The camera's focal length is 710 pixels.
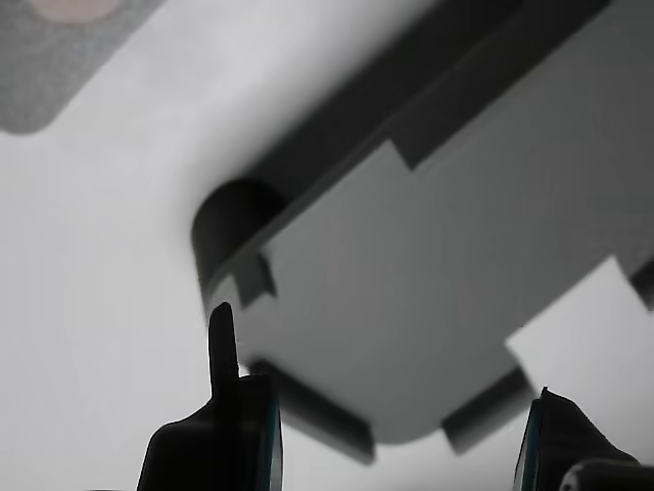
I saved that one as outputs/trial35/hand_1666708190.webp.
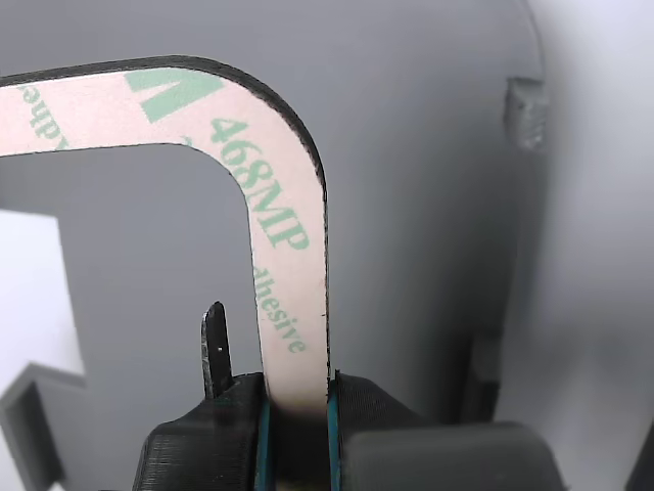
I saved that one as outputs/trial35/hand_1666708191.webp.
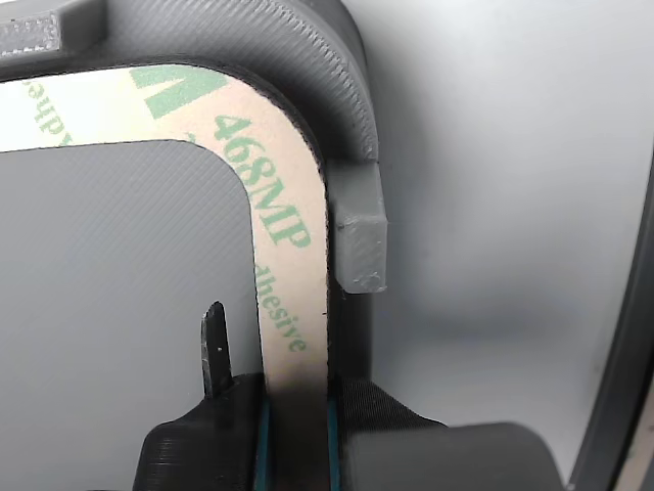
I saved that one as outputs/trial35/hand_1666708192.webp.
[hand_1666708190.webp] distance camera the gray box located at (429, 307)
Roughly 0.310 meters

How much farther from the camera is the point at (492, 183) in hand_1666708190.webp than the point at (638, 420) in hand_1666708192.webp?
0.059 meters

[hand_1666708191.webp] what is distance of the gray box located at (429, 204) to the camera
Roughly 0.181 meters

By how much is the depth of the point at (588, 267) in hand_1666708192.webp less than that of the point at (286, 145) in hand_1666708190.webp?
0.108 meters

